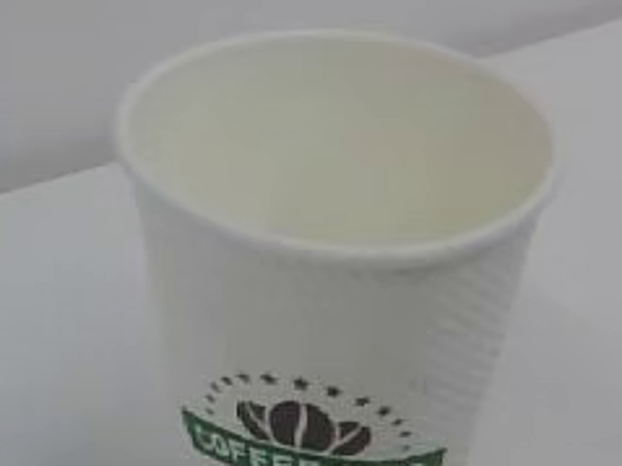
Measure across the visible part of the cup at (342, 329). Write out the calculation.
True size ~ 6.9 cm
Endpoints: (167, 366), (513, 295)
Size in pixels = sqrt((513 - 167)**2 + (366 - 295)**2) = 353 px
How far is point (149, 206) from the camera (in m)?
0.226
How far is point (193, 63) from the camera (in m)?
0.262
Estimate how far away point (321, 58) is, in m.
0.275
